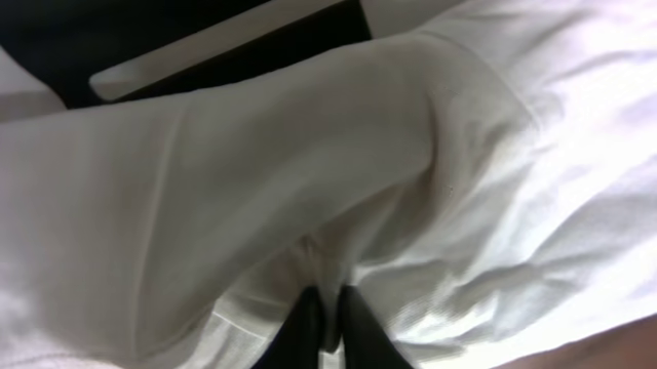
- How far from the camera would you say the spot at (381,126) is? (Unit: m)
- 0.082 m.
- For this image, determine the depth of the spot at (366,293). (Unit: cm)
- 9.5 cm.
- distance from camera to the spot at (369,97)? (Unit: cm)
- 8.1 cm.
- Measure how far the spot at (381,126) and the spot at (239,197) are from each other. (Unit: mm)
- 39 mm.
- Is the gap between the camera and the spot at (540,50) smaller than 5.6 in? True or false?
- True.
